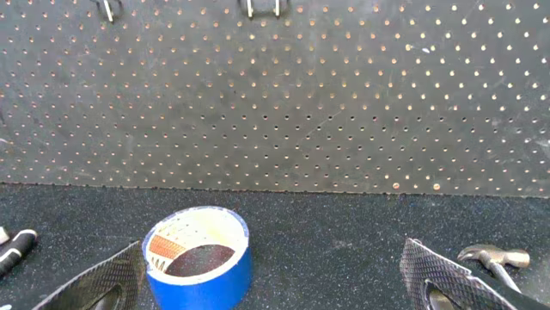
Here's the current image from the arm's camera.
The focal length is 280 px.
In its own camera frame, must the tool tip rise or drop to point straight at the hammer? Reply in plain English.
To be aimed dead at the hammer, I should move in my camera view down.

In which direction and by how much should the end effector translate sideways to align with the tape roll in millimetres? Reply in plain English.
The arm's lateral step to align the jaws with the tape roll is 81 mm to the left.

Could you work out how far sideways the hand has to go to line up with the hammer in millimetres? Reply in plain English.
Relative to the jaws, the side-to-side position of the hammer is 206 mm to the right.

